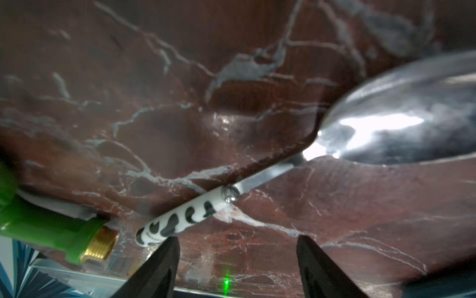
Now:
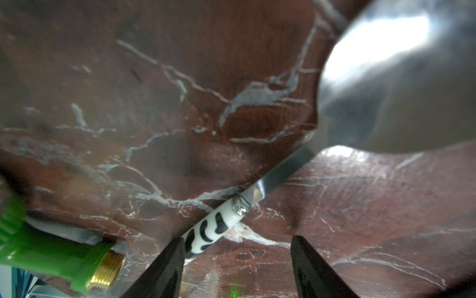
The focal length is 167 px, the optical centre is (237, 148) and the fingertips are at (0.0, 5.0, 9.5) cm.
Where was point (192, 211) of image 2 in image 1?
[182, 190]
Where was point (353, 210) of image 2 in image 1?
[340, 194]
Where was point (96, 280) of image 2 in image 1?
[89, 253]
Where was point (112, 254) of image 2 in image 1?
[105, 229]
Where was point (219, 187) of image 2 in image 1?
[208, 166]
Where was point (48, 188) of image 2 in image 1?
[38, 162]
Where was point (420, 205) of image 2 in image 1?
[406, 191]
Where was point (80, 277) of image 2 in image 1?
[74, 250]
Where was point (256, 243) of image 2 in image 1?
[245, 223]
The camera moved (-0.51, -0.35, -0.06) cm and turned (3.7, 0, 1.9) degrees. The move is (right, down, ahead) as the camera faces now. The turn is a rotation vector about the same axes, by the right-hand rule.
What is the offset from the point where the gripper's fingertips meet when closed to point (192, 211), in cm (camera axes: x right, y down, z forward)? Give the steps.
In image 1: (182, 190)
Lens distortion: small
Without the rotation = (182, 190) rotated by (-3.7, 0, -1.9) degrees = (183, 204)
Disparity in x = 183 - 192 = -9 px, too small to triangulate
Depth by eye: about 9.3 cm
Right of the camera: about -2.5 cm
Down from the camera: about 3.3 cm
Offset = (right, down, depth) - fingertips = (-2.5, 3.3, 9.3) - (0.0, 5.0, 9.5) = (-2.5, -1.7, -0.2) cm
Is that point where the fingertips would close? maybe
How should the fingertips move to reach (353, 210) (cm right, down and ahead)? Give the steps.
In image 1: (340, 194)
Lens distortion: small
Without the rotation = (340, 194) rotated by (-3.7, 0, -1.9) degrees = (344, 202)
Disparity in x = 344 - 353 = -9 px, too small to triangulate
Depth by eye: about 8.2 cm
Right of the camera: about 5.7 cm
Down from the camera: about 2.9 cm
Offset = (right, down, depth) - fingertips = (5.7, 2.9, 8.2) - (0.0, 5.0, 9.5) = (5.7, -2.1, -1.3) cm
Is that point where the fingertips would close? no
